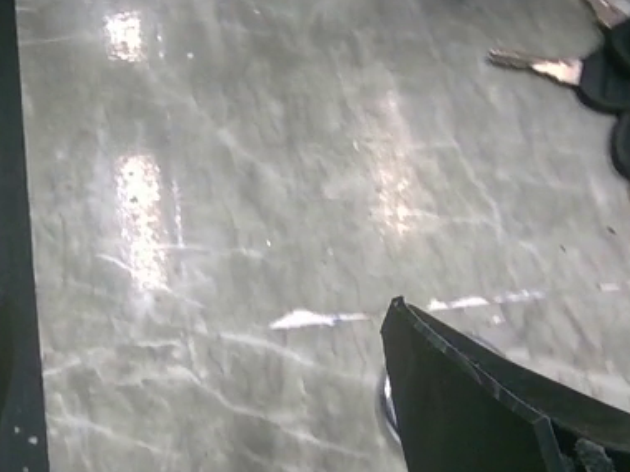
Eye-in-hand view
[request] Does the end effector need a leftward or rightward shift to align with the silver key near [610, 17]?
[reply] right
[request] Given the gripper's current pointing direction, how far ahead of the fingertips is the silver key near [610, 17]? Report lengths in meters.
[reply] around 0.162 meters
